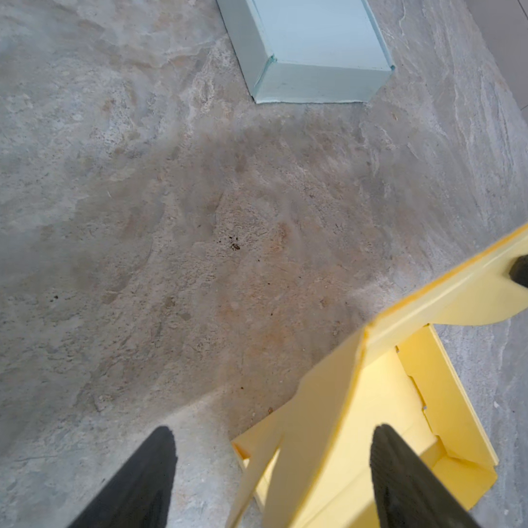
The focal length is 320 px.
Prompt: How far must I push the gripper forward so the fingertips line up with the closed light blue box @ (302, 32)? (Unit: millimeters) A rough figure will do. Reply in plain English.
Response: Around 270 mm forward.

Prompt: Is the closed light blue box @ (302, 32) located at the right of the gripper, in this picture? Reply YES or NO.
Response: YES

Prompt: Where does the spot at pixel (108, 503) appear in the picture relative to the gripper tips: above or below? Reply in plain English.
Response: The spot at pixel (108, 503) appears below the gripper tips in the picture.

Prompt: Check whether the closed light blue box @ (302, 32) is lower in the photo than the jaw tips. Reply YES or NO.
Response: NO.

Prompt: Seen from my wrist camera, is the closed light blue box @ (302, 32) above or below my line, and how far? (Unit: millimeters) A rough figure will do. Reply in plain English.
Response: Looks like 123 mm up.

